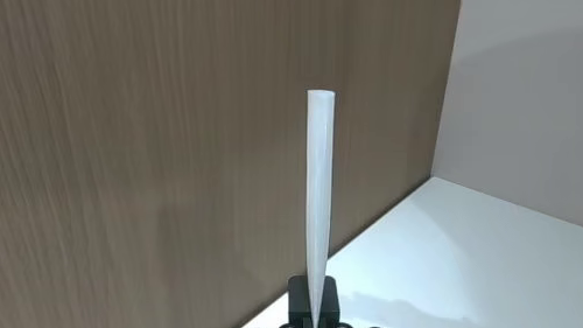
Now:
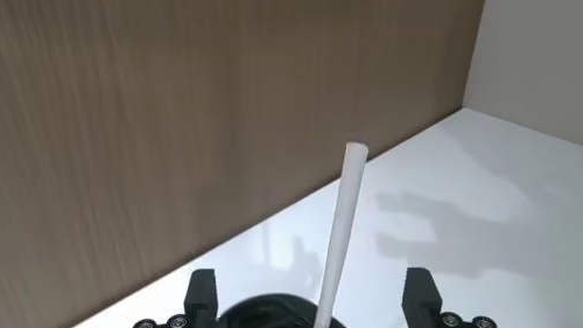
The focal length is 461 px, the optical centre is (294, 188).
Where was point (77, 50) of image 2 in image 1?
[63, 206]
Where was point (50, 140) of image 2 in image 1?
[35, 296]
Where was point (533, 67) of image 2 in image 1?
[495, 141]
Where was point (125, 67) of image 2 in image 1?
[110, 211]
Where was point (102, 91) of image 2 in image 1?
[87, 238]
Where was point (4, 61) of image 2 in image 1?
out of view
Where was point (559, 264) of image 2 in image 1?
out of view
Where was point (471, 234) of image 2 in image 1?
[452, 322]
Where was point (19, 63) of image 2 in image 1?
[4, 231]
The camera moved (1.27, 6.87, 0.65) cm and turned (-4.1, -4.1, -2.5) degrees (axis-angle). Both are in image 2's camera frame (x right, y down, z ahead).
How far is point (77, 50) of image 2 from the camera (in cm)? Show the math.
Match in image 1: (63, 206)
Lens distortion: small
Without the rotation = (63, 206) rotated by (4.1, 4.1, 2.5) degrees = (103, 164)
Parallax in y = 164 − 50 = 114 px
Pixels from centre = 164 − 188 = -24 px
Depth = (focal length × move down − pixels from centre × move ahead) ÷ parallax = (461 × 6.87 − (-24) × 0.65) ÷ 114 = (3167.07 − (-15.6)) ÷ 114 = 3182.67 ÷ 114 = 27.9 cm
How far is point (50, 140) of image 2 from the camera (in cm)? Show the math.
Match in image 1: (35, 296)
Lens distortion: small
Without the rotation = (35, 296) rotated by (4.1, 4.1, 2.5) degrees = (76, 248)
Parallax in y = 248 − 140 = 108 px
Pixels from centre = 248 − 188 = 60 px
Depth = (focal length × move down − pixels from centre × move ahead) ÷ parallax = (461 × 6.87 − 60 × 0.65) ÷ 108 = (3167.07 − 39) ÷ 108 = 3128.07 ÷ 108 = 29.0 cm
